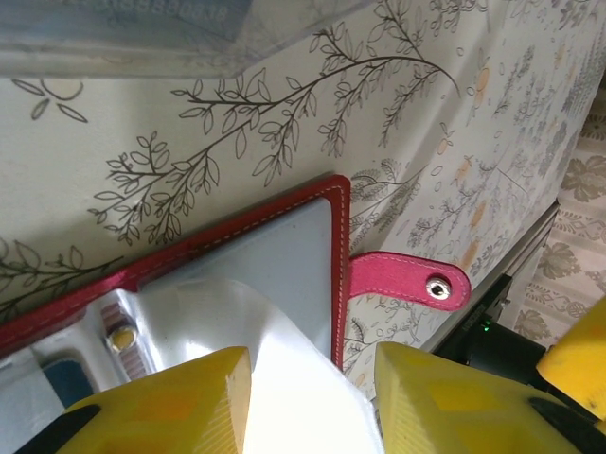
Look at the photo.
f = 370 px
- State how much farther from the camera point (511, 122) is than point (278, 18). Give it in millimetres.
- About 155 mm.
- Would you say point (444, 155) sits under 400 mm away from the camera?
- Yes.
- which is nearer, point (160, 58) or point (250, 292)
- Point (160, 58).
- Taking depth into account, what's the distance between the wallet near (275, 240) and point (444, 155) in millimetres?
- About 119 mm.
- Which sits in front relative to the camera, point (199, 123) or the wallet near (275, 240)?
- Point (199, 123).
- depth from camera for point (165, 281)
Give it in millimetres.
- About 83 mm.
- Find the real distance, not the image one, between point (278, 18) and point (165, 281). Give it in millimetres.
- About 67 mm.
